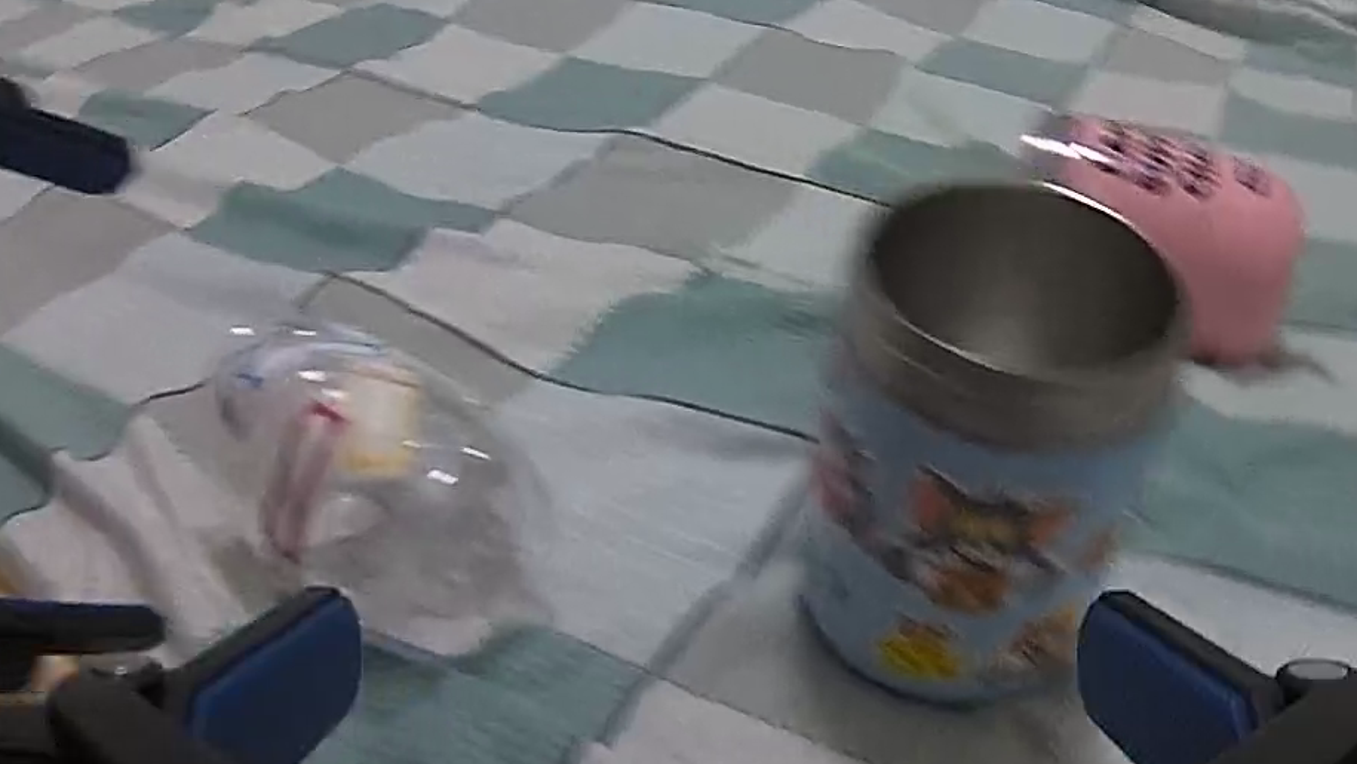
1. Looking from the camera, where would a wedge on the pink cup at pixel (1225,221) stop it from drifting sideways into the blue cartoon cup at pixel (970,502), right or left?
Left.
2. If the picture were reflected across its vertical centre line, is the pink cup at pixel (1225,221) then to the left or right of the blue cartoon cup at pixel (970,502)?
Left.
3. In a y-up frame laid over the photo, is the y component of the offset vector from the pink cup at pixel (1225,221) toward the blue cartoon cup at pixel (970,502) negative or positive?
Negative.
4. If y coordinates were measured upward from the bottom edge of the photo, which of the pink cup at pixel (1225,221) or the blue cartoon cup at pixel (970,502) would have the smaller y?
The blue cartoon cup.
